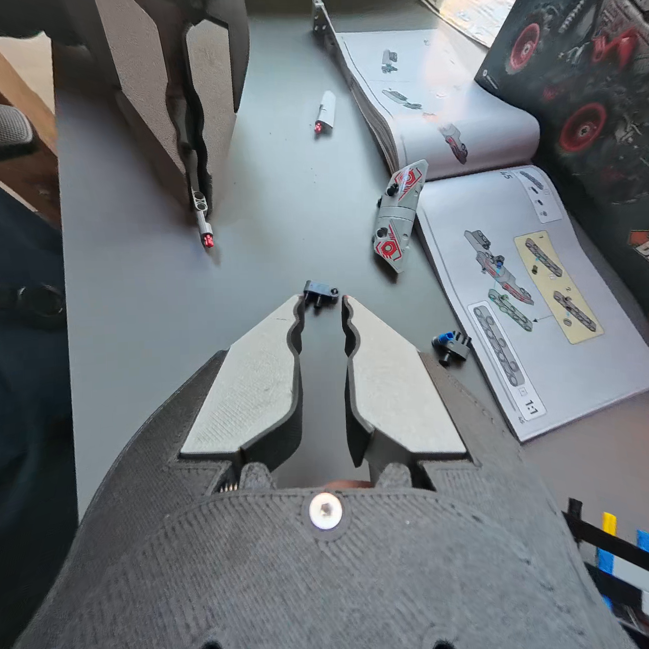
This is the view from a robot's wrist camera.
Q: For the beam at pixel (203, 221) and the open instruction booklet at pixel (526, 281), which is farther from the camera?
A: Looks like the open instruction booklet.
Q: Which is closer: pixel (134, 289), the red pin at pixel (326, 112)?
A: That would be pixel (134, 289).
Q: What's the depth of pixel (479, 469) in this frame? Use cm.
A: Pixel (479, 469) sits about 6.1 cm away.
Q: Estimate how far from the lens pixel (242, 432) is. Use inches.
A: Somewhere near 2.7 in.
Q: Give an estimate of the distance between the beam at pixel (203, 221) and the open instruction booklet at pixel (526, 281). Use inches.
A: Roughly 9.0 in.
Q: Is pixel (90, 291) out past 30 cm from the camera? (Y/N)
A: N
